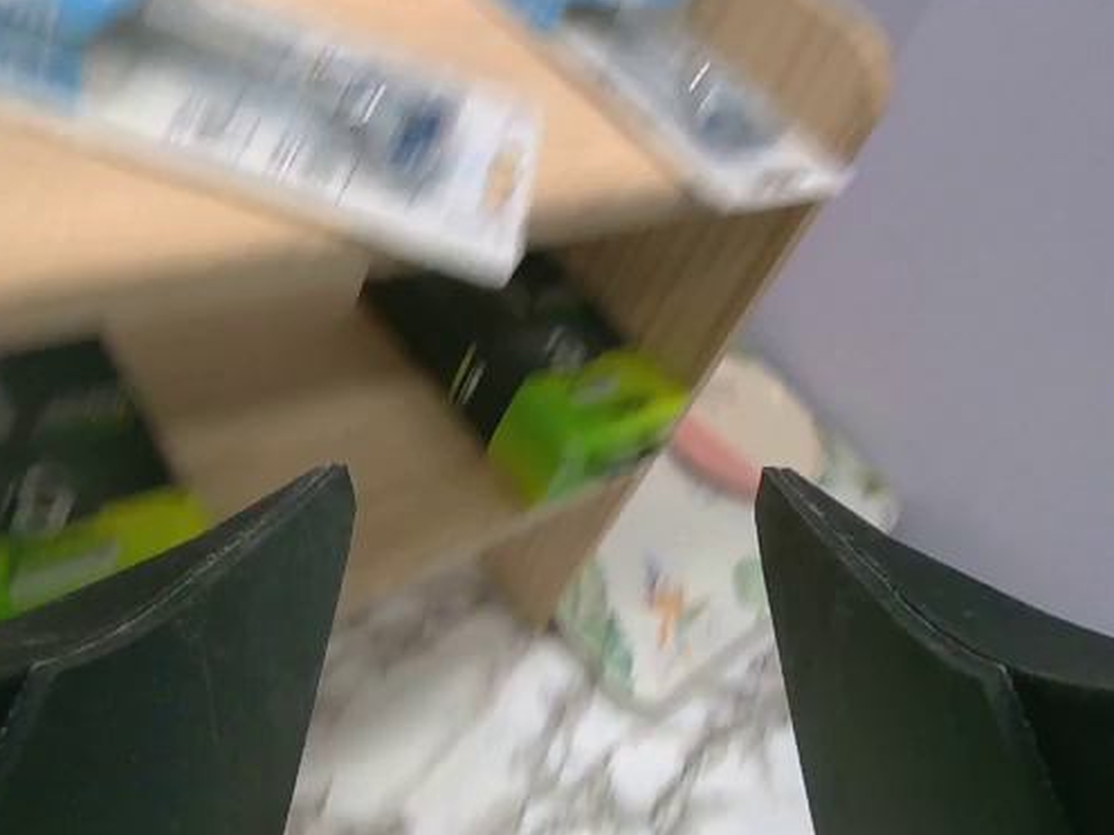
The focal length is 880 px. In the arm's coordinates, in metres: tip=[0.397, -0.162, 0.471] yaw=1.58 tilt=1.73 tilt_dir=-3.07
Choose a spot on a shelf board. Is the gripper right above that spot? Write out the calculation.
Shelf board: at (7, 232)
Spot straight below the gripper: (490, 599)
Gap right in the image ≈ -0.114 m
Gap up in the image ≈ 0.060 m
Image right, in the arm's axes = (cos(yaw), sin(yaw)) = (cos(1.58), sin(1.58)) = (-0.009, 1.000)
Image up, in the arm's axes = (-sin(yaw), cos(yaw)) = (-1.000, -0.009)
Move = gap right × image right + gap up × image up = -0.114 × (-0.009, 1.000) + 0.060 × (-1.000, -0.009) = (-0.059, -0.115) m
Target = tip + move = (0.397, -0.162) + (-0.059, -0.115) = (0.338, -0.277) m
Length of the move = √((-0.059)² + (-0.115)²) = 0.129 m
Lined up (within 0.02 m)? 0.129 ≥ 0.02, so no
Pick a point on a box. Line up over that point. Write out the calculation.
Box: at (567, 407)
Spot straight below the gripper: (490, 599)
Gap right in the image ≈ 0.070 m
Gap up in the image ≈ 0.243 m
Image right, in the arm's axes = (cos(yaw), sin(yaw)) = (cos(1.58), sin(1.58)) = (-0.009, 1.000)
Image up, in the arm's axes = (-sin(yaw), cos(yaw)) = (-1.000, -0.009)
Move = gap right × image right + gap up × image up = 0.070 × (-0.009, 1.000) + 0.243 × (-1.000, -0.009) = (-0.244, 0.068) m
Target = tip + move = (0.397, -0.162) + (-0.244, 0.068) = (0.153, -0.094) m
Length of the move = √((-0.244)² + 0.068²) = 0.253 m
Lined up already (within 0.02 m)? 0.253 ≥ 0.02, so no
